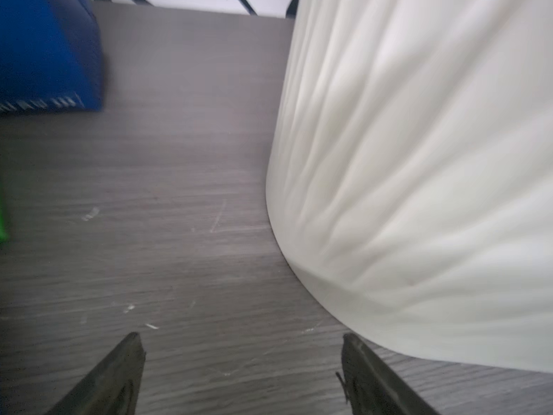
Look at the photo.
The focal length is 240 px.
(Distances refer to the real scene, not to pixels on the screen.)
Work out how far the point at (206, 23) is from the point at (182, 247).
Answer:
~0.305 meters
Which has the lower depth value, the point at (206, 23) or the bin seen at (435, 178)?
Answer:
the bin seen at (435, 178)
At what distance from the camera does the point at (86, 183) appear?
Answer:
~0.166 meters
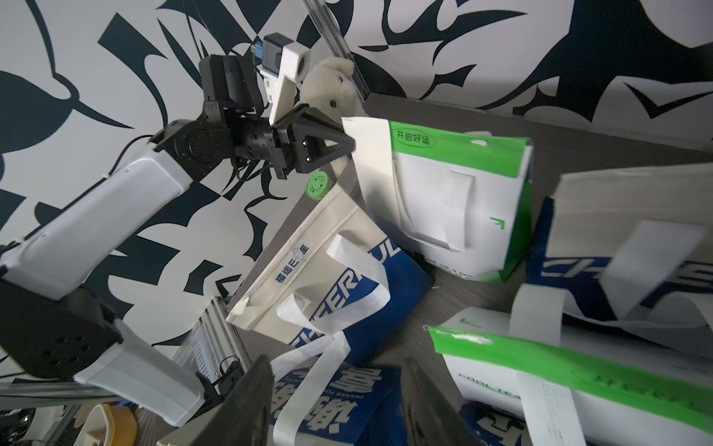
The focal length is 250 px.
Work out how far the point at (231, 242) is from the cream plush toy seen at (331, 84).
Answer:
~0.478 meters
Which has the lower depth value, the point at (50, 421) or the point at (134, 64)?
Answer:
the point at (134, 64)
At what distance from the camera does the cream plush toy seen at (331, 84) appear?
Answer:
~0.471 meters
